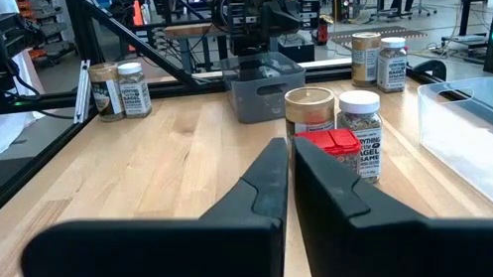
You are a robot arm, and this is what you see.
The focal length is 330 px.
Which edge of the photo, right or left, is the red-capped spice container at 338,142 farther from?
Left
In an unaltered print of this photo, which half, right or left, should you tell a friend to check for the part of the red-capped spice container at 338,142?
Right
Which side of centre would the lid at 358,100 appear on in a copy of this photo wrongly mirrored left-to-right once, left or right?
Left
